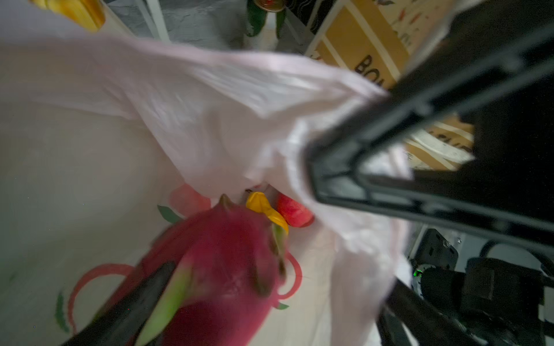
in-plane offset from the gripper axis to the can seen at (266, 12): Left: 4 mm, then up: 146 mm.
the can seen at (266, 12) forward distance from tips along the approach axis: 299 mm.
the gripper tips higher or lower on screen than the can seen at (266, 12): Lower.
